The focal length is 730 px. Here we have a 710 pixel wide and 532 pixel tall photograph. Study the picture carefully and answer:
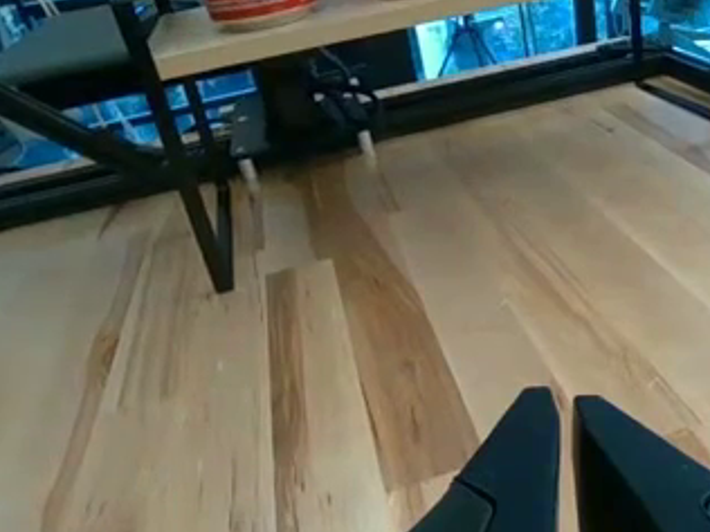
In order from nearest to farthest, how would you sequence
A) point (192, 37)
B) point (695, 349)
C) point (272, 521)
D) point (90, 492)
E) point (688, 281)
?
point (272, 521)
point (695, 349)
point (90, 492)
point (688, 281)
point (192, 37)

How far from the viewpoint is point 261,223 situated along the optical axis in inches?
23.06

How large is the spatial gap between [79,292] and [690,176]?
1.421ft

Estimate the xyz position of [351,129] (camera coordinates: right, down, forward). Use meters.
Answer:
(0.000, -0.124, 0.684)

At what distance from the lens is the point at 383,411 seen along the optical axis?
1.124ft

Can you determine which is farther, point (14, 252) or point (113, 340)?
point (14, 252)

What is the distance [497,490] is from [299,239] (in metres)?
0.473

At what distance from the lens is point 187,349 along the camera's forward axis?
440 millimetres

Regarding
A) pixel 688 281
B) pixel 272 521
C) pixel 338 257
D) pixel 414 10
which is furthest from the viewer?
pixel 338 257

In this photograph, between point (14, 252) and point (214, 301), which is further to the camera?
point (14, 252)

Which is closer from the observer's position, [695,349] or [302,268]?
[695,349]

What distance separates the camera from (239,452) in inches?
13.56

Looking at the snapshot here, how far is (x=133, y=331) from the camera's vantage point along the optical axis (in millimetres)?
476

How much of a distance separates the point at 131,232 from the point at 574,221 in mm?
356

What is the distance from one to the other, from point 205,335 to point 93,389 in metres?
0.064

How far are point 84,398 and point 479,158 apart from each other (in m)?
0.348

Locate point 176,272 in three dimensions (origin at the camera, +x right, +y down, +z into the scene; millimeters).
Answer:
(-119, 5, 540)

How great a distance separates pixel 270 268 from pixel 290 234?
0.164 feet

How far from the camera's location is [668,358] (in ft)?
1.052

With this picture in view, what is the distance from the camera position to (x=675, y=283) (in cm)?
37.2

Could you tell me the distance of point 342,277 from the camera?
474 millimetres

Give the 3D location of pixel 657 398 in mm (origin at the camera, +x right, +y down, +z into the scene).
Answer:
(131, 58, 299)

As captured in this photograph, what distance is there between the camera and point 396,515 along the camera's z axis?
283mm
